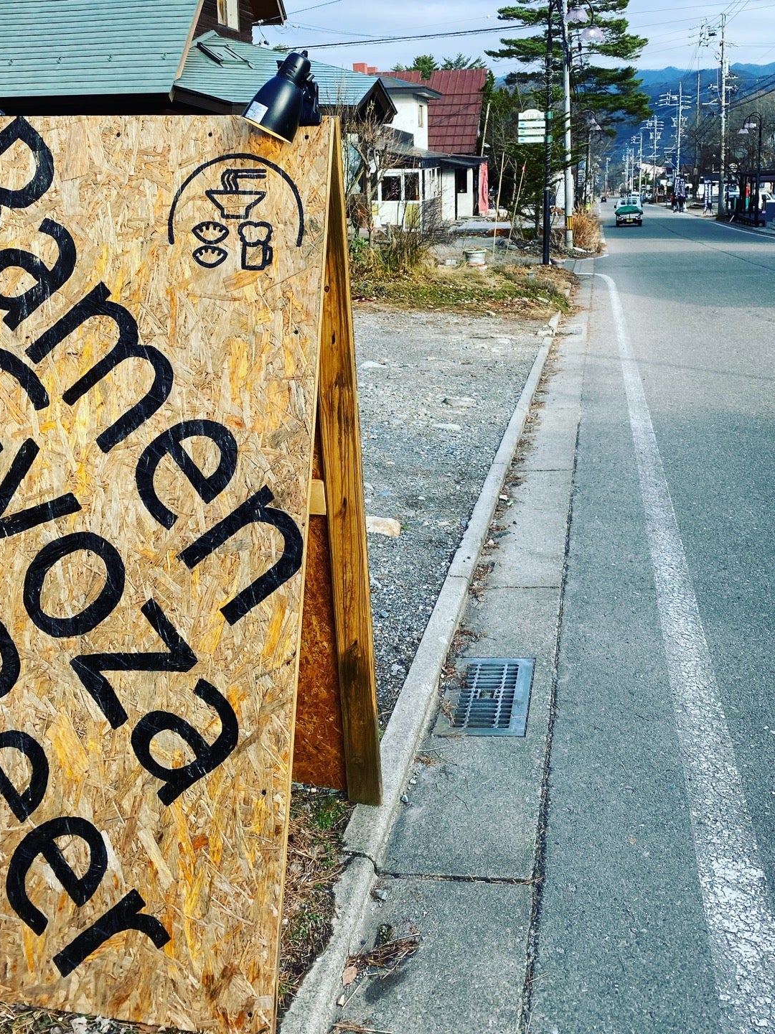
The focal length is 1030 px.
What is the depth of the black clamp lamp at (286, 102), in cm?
256.2
